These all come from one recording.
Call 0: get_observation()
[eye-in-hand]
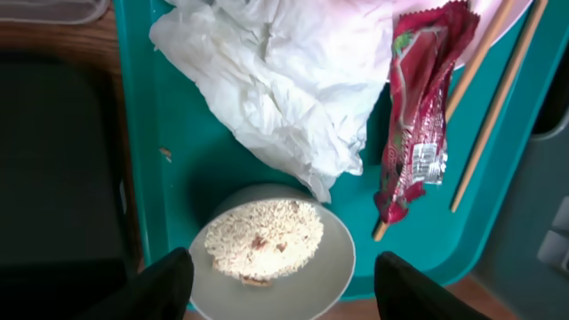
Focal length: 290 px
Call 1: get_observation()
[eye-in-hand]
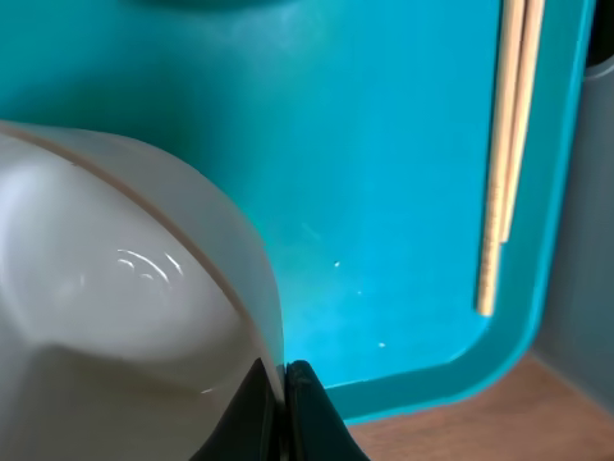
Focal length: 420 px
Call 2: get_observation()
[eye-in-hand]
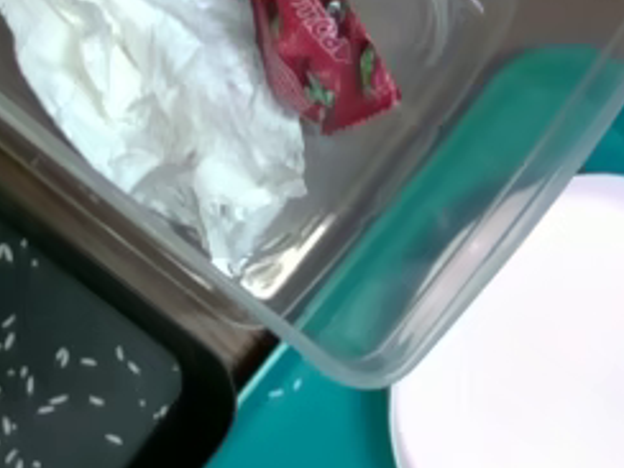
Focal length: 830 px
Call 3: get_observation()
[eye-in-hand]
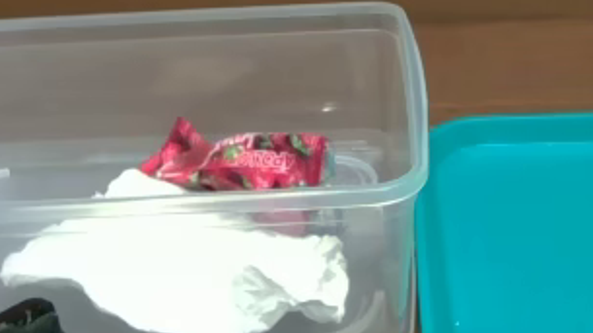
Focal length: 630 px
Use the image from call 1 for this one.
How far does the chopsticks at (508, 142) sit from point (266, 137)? 109 mm
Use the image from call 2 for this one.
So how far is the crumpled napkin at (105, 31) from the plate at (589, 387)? 268 mm
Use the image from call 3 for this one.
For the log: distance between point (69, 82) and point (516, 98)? 316 mm
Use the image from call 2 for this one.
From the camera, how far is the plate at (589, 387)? 404 mm
